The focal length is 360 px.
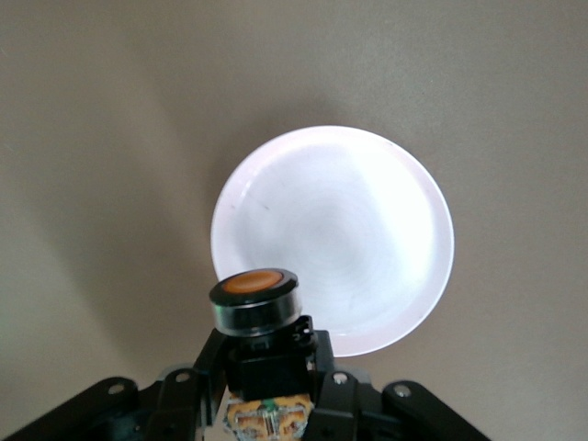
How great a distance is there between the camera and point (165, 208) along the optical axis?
30.5cm

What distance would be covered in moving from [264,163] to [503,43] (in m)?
0.186

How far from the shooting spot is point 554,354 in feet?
0.931

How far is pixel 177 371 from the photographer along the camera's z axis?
0.395ft

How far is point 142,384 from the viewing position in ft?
1.152

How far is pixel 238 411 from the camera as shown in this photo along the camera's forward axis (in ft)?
0.445

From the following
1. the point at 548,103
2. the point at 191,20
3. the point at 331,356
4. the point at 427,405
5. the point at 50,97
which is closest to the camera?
the point at 427,405

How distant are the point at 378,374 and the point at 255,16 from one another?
307 millimetres

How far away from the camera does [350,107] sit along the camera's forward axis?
264mm

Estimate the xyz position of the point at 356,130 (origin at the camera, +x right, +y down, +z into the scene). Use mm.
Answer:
(43, -64, 251)

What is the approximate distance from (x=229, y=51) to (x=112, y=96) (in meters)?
0.105

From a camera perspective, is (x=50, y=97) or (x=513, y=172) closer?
(x=513, y=172)

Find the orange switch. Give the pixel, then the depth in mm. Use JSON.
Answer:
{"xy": [255, 298], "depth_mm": 132}

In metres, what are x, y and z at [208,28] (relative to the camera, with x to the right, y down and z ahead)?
(-0.067, -0.146, 0.266)

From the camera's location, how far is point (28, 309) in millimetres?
352

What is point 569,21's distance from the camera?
0.761 ft

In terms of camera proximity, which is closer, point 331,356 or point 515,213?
point 331,356

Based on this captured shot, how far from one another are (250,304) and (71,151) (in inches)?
10.51
